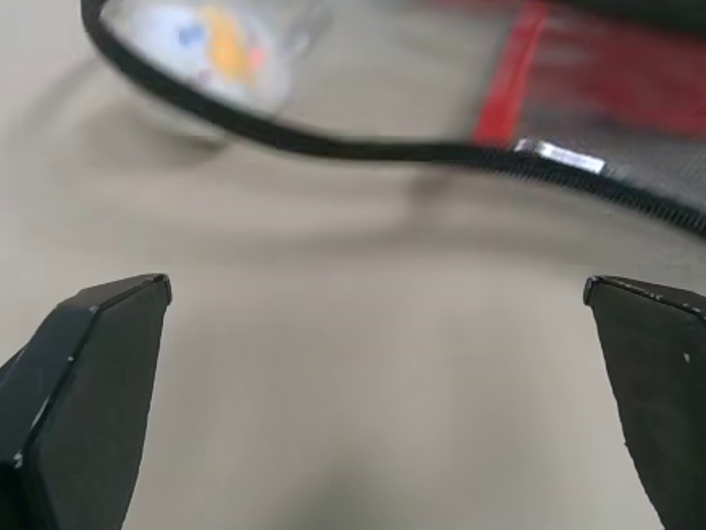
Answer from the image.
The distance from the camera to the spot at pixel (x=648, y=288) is 9.3 centimetres.
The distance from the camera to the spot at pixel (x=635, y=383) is 9.1 centimetres.
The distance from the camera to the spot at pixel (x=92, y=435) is 6.9 centimetres.
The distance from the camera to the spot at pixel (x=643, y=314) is 8.9 centimetres.
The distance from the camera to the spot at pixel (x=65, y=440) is 6.3 centimetres.
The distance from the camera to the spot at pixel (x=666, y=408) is 8.2 centimetres.
